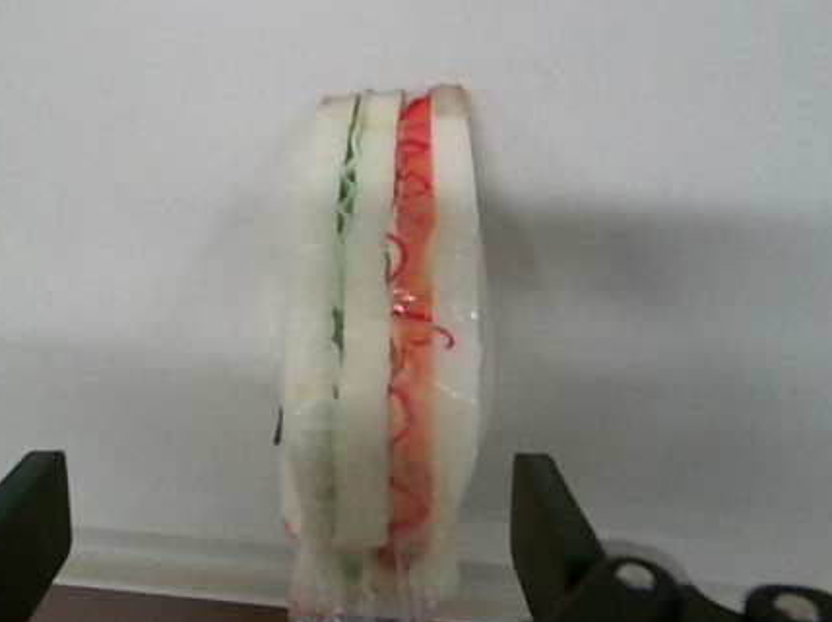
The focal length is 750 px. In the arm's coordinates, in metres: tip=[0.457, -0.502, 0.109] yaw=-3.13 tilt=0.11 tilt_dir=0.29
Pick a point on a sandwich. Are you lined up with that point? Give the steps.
Sandwich: pixel (383, 330)
Going straight down, the gripper lands at: (303, 445)
Offset right in the image ≈ 0.017 m
Offset up in the image ≈ 0.021 m
Image right, in the arm's axes = (cos(yaw), sin(yaw)) = (cos(-3.13), sin(-3.13)) = (-1.000, -0.012)
Image up, in the arm's axes = (-sin(yaw), cos(yaw)) = (0.012, -1.000)
Move = offset right × image right + offset up × image up = 0.017 × (-1.000, -0.012) + 0.021 × (0.012, -1.000) = (-0.017, -0.021) m
Target = tip + move = (0.457, -0.502) + (-0.017, -0.021) = (0.440, -0.523) m
Distance to move = √((-0.017)² + (-0.021)²) = 0.027 m
Lined up (within 0.02 m)? 0.027 ≥ 0.02, so no
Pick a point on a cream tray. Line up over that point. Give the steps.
Cream tray: pixel (76, 136)
Going straight down, the gripper lands at: (303, 445)
Offset right in the image ≈ -0.091 m
Offset up in the image ≈ 0.063 m
Image right, in the arm's axes = (cos(yaw), sin(yaw)) = (cos(-3.13), sin(-3.13)) = (-1.000, -0.012)
Image up, in the arm's axes = (-sin(yaw), cos(yaw)) = (0.012, -1.000)
Move = offset right × image right + offset up × image up = -0.091 × (-1.000, -0.012) + 0.063 × (0.012, -1.000) = (0.092, -0.062) m
Target = tip + move = (0.457, -0.502) + (0.092, -0.062) = (0.549, -0.564) m
Distance to move = √(0.092² + (-0.062)²) = 0.111 m
Lined up before the move (within 0.02 m)? 0.111 ≥ 0.02, so no
